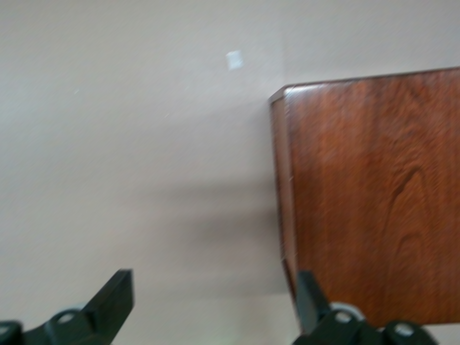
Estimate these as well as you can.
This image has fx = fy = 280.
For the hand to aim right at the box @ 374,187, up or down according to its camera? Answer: Up
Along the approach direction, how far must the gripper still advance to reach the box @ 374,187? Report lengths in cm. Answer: About 19.0 cm
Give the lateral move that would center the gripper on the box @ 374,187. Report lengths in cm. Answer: 19.0 cm to the right
